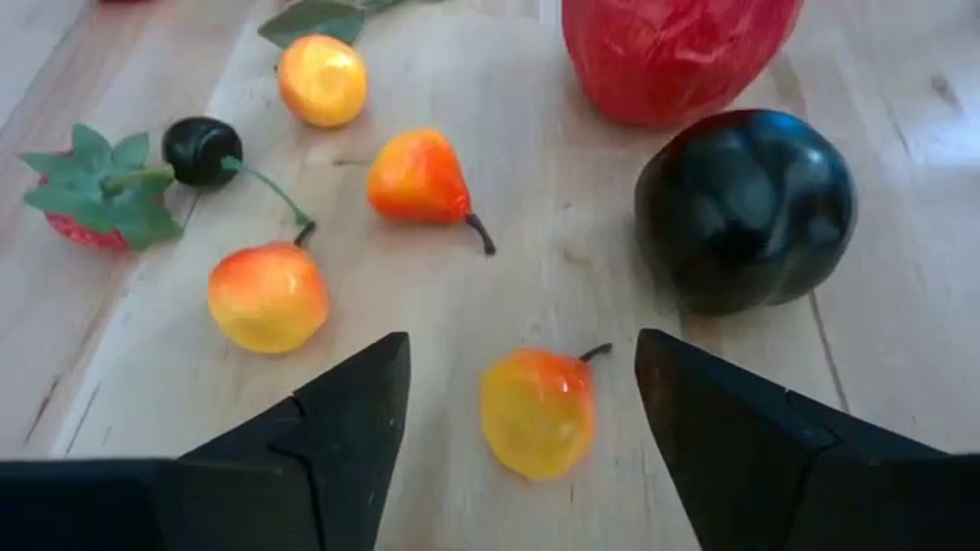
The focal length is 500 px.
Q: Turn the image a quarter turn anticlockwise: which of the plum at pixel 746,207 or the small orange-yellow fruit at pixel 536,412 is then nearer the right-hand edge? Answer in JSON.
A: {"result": "the small orange-yellow fruit"}
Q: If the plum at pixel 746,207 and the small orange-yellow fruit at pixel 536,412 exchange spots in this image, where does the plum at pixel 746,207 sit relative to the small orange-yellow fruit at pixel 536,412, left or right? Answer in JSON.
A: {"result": "left"}
